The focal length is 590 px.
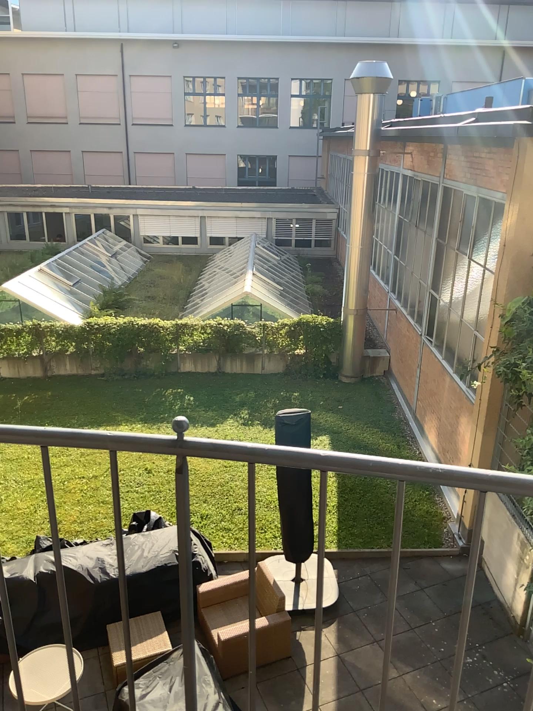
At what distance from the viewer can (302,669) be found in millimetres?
1130

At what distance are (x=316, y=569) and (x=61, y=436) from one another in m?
0.51

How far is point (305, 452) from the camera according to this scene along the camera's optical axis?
99 centimetres

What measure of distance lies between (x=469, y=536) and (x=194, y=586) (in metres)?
0.52

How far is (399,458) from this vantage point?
161 cm

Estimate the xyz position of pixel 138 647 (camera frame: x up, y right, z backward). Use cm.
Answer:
(-58, -26, -118)

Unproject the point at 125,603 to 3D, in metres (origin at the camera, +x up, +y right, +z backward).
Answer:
(-0.49, -0.28, -1.15)

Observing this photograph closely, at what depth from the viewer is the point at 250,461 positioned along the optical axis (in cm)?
104

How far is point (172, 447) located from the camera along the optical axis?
40.2 inches

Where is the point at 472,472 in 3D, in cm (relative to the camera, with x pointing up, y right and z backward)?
(-19, 32, -93)

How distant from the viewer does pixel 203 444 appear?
3.35 ft

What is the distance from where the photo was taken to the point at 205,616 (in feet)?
3.78

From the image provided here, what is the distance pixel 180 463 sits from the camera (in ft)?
3.40

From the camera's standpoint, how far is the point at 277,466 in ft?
3.32
